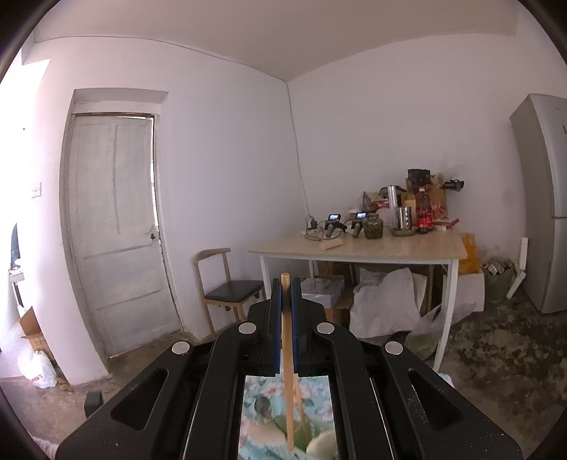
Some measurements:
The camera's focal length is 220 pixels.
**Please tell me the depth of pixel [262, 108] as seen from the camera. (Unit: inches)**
86.4 inches.

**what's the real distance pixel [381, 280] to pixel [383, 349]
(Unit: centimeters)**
150.4 centimeters.

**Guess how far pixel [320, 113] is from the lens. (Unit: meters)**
2.293 meters.

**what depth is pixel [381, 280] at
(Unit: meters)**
1.405 meters.

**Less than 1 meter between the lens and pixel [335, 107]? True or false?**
False.

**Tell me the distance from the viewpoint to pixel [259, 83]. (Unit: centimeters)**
214.6 centimeters.

